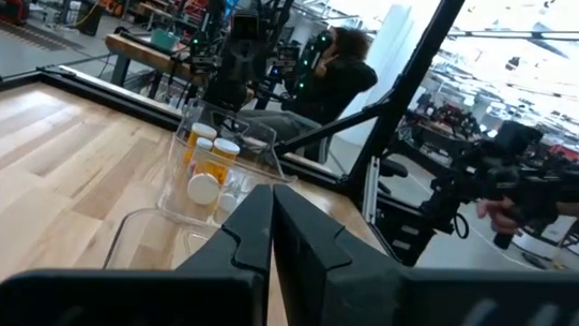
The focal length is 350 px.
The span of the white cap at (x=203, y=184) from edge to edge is 1.8 inches.
